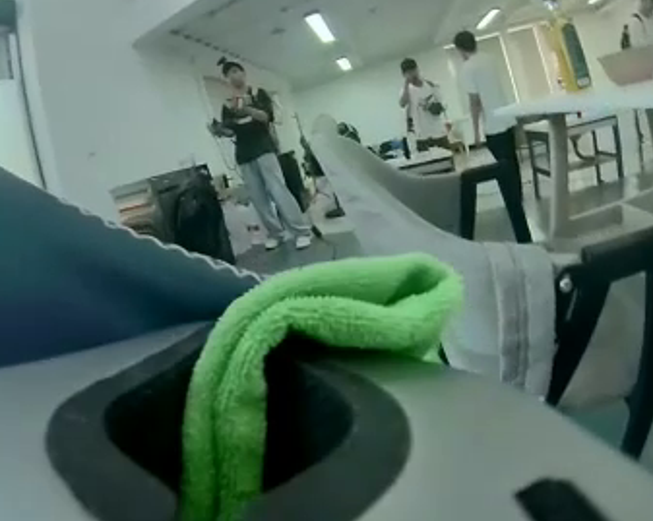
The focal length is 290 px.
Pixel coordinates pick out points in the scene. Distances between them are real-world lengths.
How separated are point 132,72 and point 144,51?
366 mm

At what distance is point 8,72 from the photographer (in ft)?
3.483

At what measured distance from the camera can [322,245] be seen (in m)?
2.430

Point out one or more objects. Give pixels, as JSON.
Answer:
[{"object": "cloth", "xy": [295, 326]}]

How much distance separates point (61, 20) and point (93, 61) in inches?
18.35

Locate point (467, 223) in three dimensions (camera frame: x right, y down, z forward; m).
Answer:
(0.318, -0.070, 0.665)

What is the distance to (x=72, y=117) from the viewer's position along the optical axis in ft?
4.756

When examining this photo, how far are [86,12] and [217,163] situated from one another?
229.1 centimetres

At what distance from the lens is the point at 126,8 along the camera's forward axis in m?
1.737

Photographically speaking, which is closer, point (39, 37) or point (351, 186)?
point (351, 186)

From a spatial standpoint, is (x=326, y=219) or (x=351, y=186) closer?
(x=351, y=186)

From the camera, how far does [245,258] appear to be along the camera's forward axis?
7.700 feet

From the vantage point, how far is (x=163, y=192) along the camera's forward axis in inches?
58.27

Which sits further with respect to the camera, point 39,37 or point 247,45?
point 247,45

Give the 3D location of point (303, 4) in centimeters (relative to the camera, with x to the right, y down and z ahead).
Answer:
(-7.8, -300.6, 269.1)

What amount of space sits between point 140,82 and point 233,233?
1793 mm

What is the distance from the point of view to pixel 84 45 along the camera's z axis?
1408mm

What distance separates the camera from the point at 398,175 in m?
0.571
